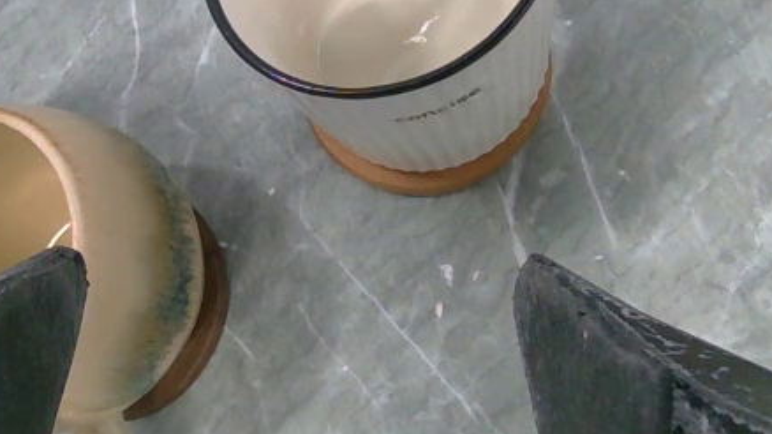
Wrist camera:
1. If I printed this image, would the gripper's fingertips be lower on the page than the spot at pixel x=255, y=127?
yes
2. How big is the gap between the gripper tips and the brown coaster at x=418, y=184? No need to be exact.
~0.12 metres
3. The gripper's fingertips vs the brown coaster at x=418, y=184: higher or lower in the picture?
lower
